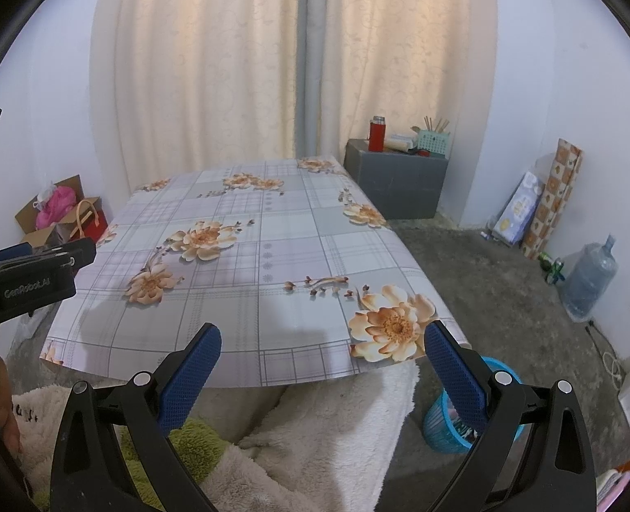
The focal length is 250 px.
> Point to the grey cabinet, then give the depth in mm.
(399, 184), 1161 mm
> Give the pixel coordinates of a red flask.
(376, 135)
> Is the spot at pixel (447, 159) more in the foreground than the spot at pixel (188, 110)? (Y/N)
N
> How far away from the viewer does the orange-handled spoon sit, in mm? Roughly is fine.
I don't see any orange-handled spoon in this image.
